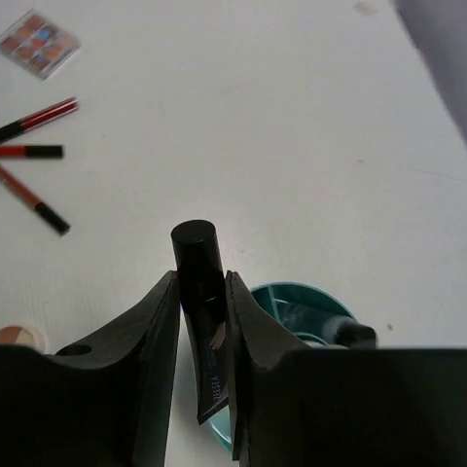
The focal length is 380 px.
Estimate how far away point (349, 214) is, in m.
0.461
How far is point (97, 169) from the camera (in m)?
0.422
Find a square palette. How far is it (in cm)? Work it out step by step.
Location: (32, 43)
Opposite edges: (11, 27), (63, 61)
Apparent span = sqrt((63 - 11)^2 + (61 - 27)^2) = 62 px
Real span ≈ 7.5 cm
Depth = focal length * real span / apparent span = 380 * 7.5 / 62 = 46.0 cm
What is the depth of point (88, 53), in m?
0.465
